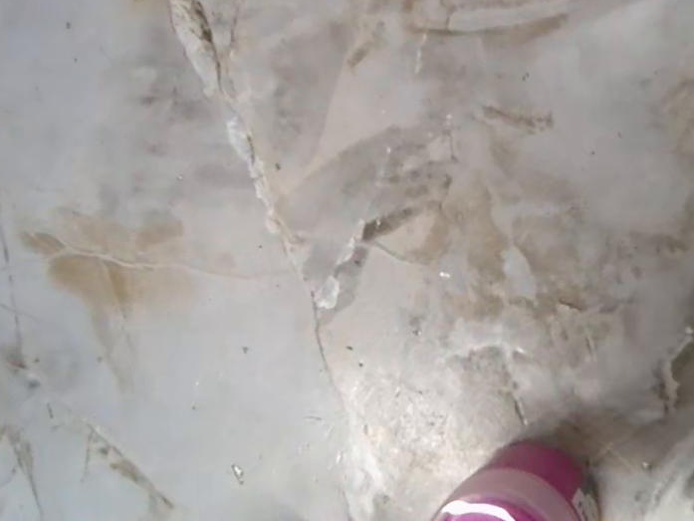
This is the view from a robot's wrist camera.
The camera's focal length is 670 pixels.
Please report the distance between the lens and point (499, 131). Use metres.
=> 0.165 metres
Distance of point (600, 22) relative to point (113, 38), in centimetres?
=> 14.6 centimetres
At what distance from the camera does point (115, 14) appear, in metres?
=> 0.225 metres
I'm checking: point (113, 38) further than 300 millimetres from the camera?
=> no
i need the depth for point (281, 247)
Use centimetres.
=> 19.8 centimetres
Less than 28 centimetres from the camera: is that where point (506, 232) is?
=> yes
